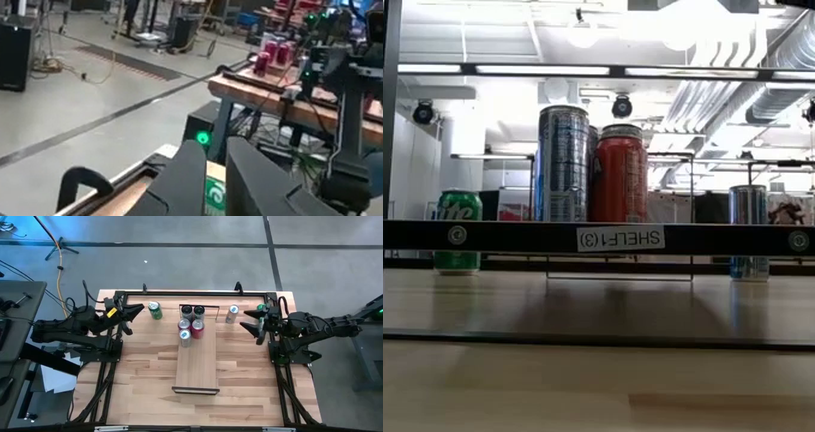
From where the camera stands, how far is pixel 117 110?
147.18 inches

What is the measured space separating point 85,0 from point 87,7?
99 mm

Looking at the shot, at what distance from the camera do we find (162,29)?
6258 mm

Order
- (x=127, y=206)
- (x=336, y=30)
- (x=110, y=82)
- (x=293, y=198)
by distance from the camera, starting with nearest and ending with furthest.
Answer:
(x=293, y=198), (x=127, y=206), (x=336, y=30), (x=110, y=82)

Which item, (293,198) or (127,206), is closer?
(293,198)

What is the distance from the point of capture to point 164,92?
14.942ft

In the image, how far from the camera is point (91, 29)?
632.3 centimetres

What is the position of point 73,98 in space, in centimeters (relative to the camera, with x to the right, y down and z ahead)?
(-110.9, -9.0, 377.3)

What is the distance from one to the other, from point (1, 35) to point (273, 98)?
2685 mm

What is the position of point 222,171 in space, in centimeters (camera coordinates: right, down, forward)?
(0.7, 1.4, 9.2)

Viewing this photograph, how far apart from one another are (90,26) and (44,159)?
4.248 meters

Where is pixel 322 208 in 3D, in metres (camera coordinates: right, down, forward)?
(0.021, 0.016, 0.068)

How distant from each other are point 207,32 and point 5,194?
445.8 centimetres

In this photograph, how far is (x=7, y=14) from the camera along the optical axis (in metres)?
3.948

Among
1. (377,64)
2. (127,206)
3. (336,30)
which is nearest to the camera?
(377,64)

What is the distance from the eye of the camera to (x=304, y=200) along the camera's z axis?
0.072 m

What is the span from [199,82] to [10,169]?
10.179 ft

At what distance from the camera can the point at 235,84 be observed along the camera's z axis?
1.893 m

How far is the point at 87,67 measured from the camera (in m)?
4.776

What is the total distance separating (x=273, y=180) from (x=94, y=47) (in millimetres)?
5786

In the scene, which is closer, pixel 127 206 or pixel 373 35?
pixel 373 35

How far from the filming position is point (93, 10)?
6313mm
